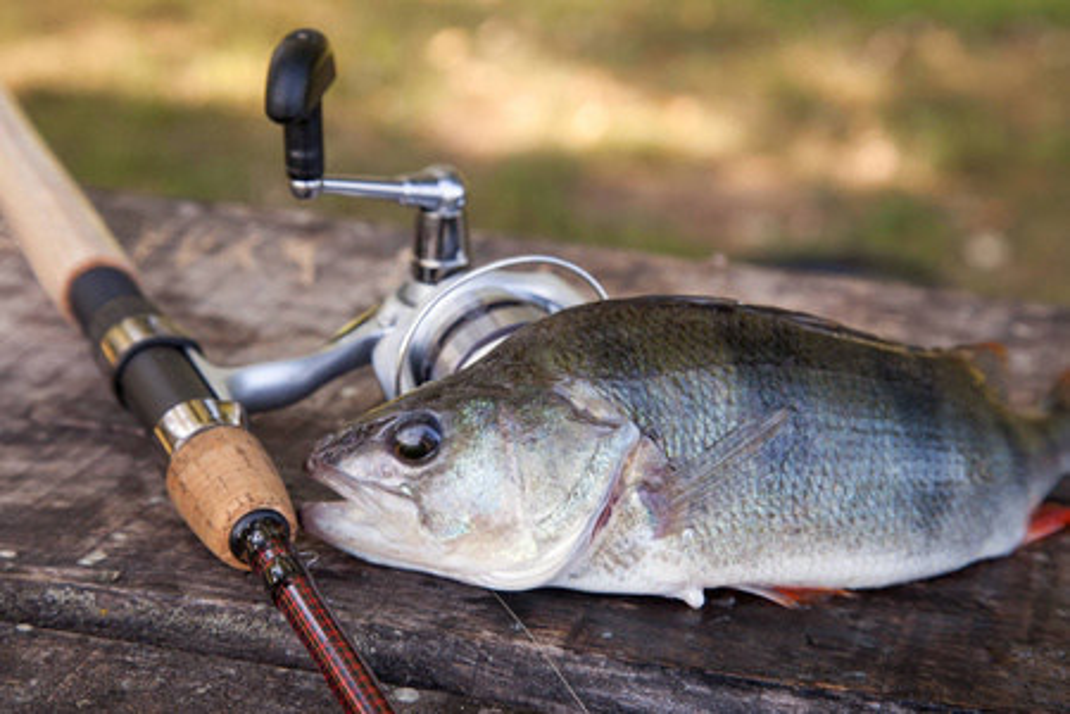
Side to side, the width of the rod grip near (224, 486) is about 2.3 centimetres.
Taking its longest dimension, the reel spool measures about 5.6 centimetres.
The overall length of the reel handle knob works out to 3.5 centimetres.
